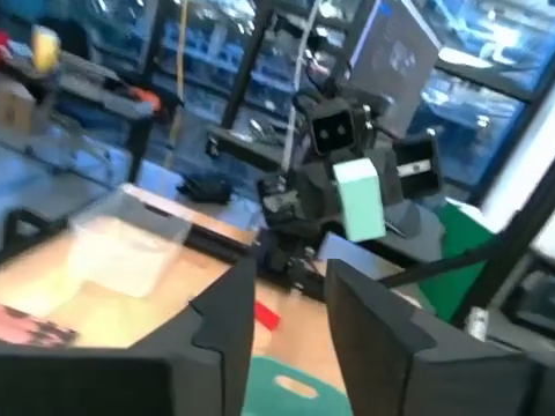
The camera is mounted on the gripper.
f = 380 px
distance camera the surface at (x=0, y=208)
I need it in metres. The depth is 2.173 metres.
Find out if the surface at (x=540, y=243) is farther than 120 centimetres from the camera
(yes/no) yes
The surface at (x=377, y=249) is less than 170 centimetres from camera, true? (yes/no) yes
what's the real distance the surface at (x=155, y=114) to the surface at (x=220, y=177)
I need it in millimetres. I get 1152 millimetres.
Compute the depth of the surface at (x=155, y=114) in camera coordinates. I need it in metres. It's roughly 2.211 metres from the lens.
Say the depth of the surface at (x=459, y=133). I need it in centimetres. The surface at (x=459, y=133) sits about 346.1 centimetres away.
